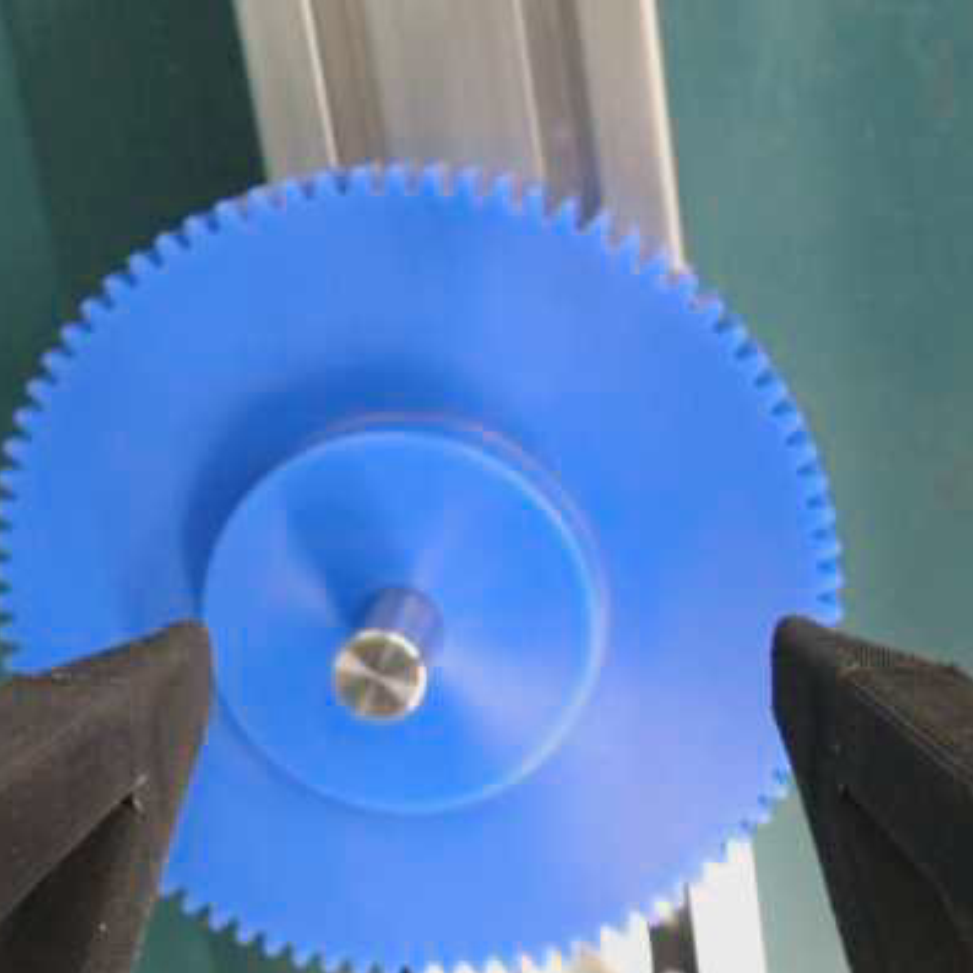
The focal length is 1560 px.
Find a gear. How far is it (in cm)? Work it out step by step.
Location: (476, 488)
Opposite edges: (184, 224), (658, 897)
Size in the image = sqrt((658 - 184)^2 + (897 - 224)^2) = 823 px
Real size: about 11.8 cm
Distance from the camera = focal length * real size / size in the image = 1560 * 11.8 / 823 = 22.4 cm
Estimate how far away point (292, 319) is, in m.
0.209
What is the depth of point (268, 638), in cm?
21.4
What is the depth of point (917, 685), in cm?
13.2
